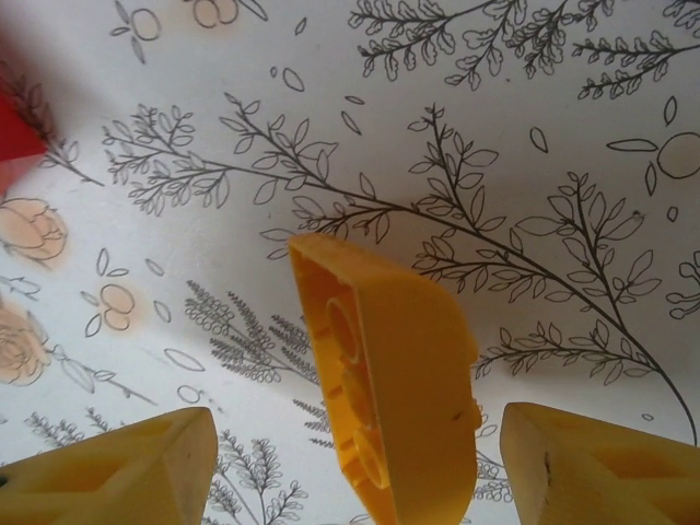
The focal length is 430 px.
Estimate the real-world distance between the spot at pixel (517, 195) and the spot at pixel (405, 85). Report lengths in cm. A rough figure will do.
3 cm.

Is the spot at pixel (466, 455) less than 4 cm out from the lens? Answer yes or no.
No.

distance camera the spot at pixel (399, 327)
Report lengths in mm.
67 mm.

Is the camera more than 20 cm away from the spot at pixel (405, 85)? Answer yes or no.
No.

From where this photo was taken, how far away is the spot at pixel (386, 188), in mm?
91 mm.

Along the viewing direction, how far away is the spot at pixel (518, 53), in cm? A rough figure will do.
8 cm.

